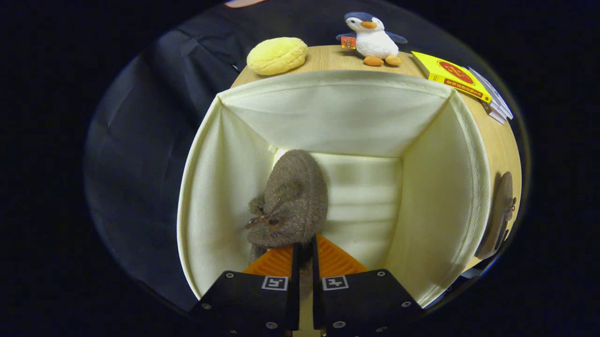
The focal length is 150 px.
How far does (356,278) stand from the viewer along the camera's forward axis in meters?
0.06

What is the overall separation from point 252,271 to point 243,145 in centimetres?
15.1

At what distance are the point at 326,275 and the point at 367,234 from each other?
154 millimetres

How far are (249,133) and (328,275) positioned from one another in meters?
0.18

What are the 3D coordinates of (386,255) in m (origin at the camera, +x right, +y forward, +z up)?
(0.127, 0.185, -0.146)

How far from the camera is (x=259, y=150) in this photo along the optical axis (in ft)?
0.67

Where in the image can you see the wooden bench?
[328, 58]

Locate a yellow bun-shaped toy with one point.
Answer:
(276,55)

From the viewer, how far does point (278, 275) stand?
0.245 feet

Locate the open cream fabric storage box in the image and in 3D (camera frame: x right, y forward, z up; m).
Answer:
(225, 187), at (-0.084, 0.146, -0.015)

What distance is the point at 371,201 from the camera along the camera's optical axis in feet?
0.69

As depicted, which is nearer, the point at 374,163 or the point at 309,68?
the point at 374,163

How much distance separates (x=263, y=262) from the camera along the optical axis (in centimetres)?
8.9

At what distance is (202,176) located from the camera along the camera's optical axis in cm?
11.6

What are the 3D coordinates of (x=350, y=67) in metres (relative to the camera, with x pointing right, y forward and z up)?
(0.117, 0.290, 0.319)

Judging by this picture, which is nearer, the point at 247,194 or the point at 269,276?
the point at 269,276

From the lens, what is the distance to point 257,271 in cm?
7.7

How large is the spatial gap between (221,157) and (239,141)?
3.4cm

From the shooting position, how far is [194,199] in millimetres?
109

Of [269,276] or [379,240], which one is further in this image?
[379,240]
